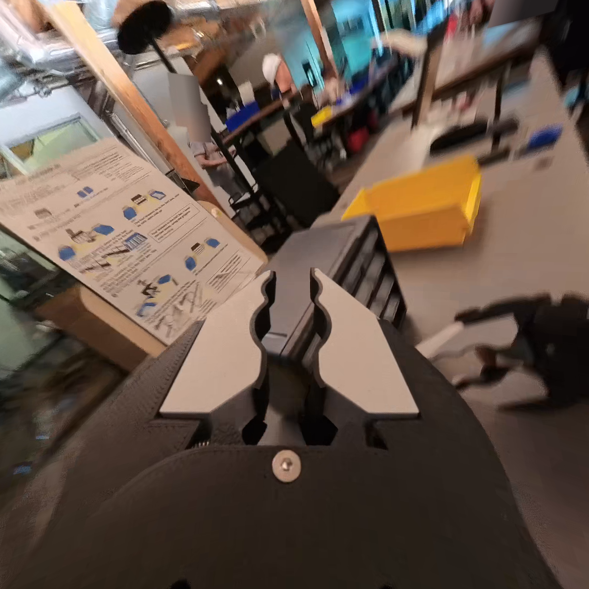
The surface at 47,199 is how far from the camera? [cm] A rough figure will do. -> 45
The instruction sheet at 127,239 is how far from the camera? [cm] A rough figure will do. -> 48
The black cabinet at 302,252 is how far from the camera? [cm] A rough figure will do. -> 38
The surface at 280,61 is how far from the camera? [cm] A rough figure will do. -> 306
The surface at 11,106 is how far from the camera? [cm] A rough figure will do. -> 273
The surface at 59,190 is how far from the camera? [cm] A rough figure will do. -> 47
